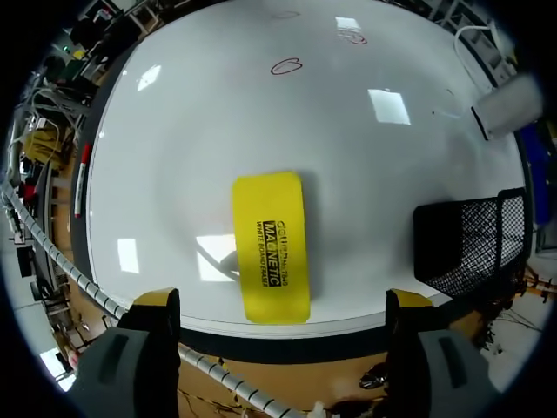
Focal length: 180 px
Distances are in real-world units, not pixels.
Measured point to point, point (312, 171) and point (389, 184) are 71 mm apart.
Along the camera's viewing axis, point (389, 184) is 141 mm out.
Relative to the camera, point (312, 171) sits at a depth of 148 mm.
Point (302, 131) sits 149 mm from the camera.
